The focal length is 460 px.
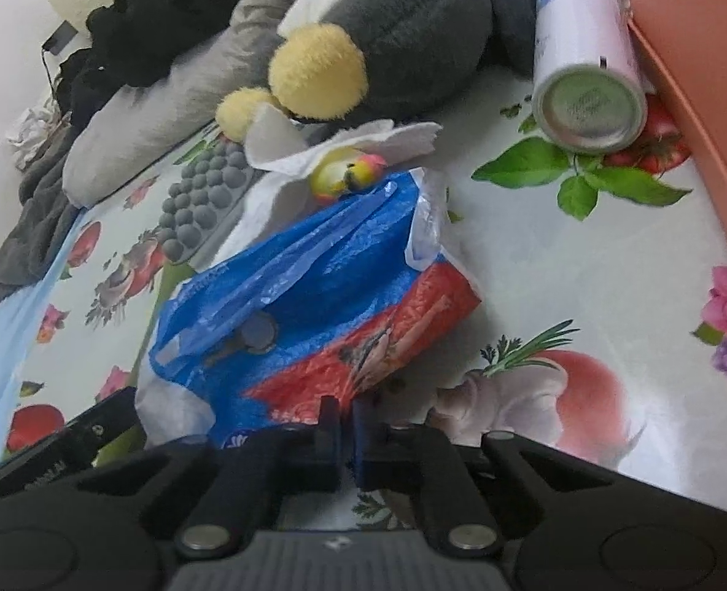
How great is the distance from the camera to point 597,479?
7.6 cm

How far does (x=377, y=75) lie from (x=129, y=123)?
465mm

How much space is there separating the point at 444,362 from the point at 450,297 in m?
0.040

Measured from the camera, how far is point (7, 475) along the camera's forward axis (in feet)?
0.358

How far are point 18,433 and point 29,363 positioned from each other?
0.082 m

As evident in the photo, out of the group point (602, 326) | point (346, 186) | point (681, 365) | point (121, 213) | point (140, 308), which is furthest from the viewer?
point (121, 213)

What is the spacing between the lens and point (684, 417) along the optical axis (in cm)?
12.9

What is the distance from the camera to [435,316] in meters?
0.166

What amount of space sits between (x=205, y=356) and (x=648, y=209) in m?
0.204

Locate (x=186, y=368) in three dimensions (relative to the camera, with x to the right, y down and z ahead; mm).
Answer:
(-70, 29, 171)

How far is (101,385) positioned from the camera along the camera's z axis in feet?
1.067

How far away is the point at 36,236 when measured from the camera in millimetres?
584

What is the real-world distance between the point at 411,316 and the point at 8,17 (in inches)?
84.66

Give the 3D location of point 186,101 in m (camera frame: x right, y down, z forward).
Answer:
(-0.204, -0.228, 0.470)

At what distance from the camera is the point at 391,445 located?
0.106m

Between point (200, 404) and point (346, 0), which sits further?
point (346, 0)

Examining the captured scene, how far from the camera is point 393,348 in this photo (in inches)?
6.40

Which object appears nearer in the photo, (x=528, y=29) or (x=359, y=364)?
(x=359, y=364)

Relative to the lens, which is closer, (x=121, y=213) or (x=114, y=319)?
(x=114, y=319)

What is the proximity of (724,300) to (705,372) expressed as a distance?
1.25 inches

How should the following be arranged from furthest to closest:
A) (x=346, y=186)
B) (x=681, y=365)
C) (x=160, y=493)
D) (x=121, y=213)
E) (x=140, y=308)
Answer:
(x=121, y=213) → (x=140, y=308) → (x=346, y=186) → (x=681, y=365) → (x=160, y=493)

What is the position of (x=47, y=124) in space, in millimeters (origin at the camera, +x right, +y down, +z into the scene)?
(-1212, -671, 1363)

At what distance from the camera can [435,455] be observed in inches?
3.71
